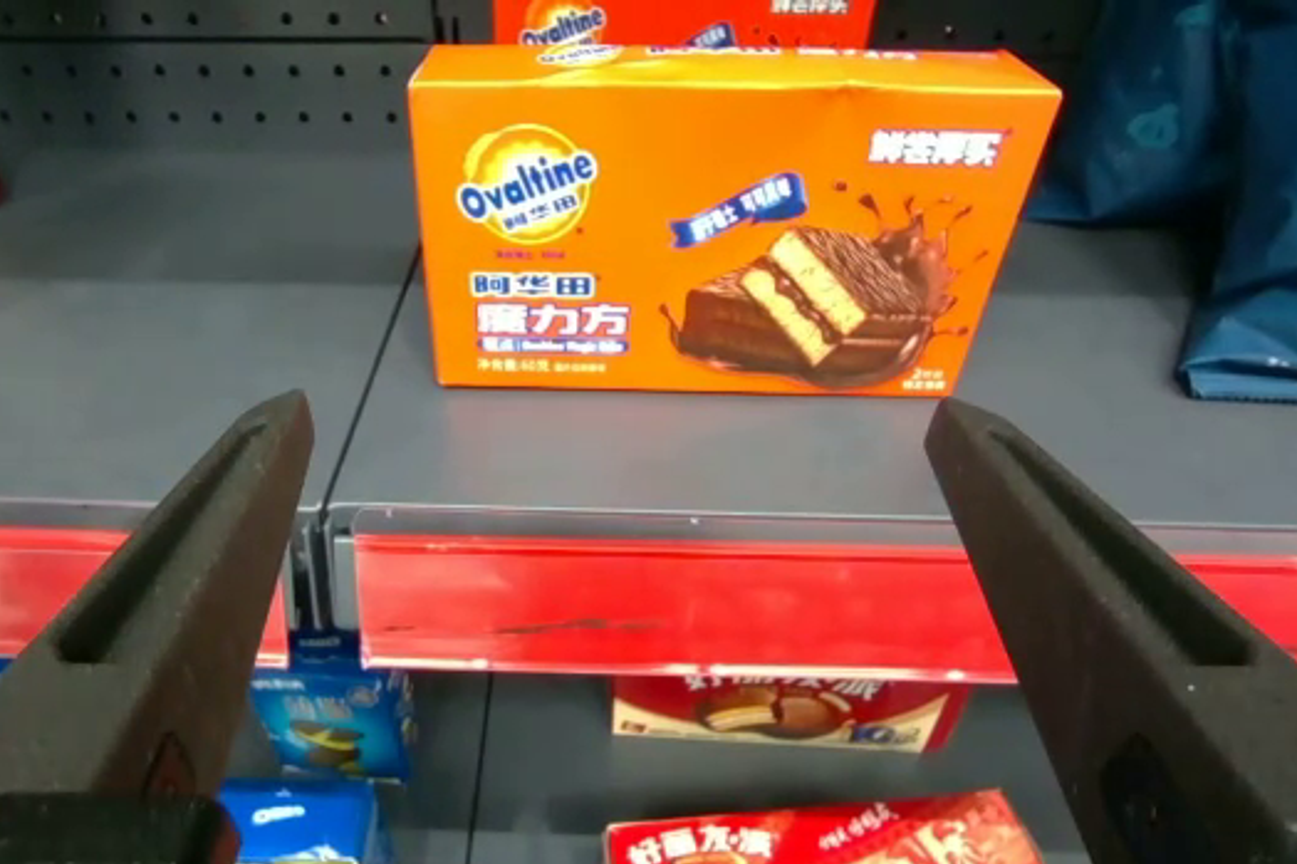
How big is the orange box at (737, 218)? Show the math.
True span: about 17.6 cm
Opposite edges: (419, 212), (1015, 225)
Span in pixels = sqrt((1015 - 419)^2 + (225 - 212)^2) = 596 px
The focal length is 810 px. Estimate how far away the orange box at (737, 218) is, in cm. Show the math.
Distance from the camera = focal length * true span / span in pixels = 810 * 17.6 / 596 = 23.9 cm
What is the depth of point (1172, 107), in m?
0.336
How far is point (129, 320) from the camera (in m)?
0.321
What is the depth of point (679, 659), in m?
0.250
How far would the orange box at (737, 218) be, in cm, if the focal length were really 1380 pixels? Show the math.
Distance from the camera = focal length * true span / span in pixels = 1380 * 17.6 / 596 = 40.8 cm
